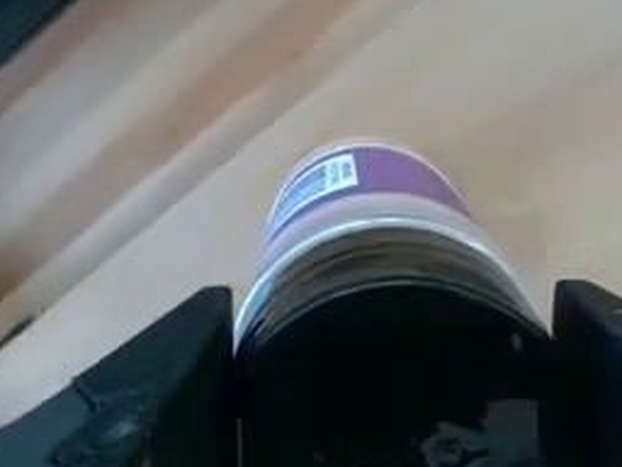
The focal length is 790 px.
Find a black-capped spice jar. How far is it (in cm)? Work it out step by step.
Position in the image: (385, 375)
Edges: (239, 377), (555, 377)
Size in pixels = 555 - 239 = 316 px
Real size ≈ 3.5 cm
Distance = focal length * real size / size in pixels = 790 * 3.5 / 316 = 8.8 cm
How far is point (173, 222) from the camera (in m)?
0.20
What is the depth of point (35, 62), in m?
0.24
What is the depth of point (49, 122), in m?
0.24
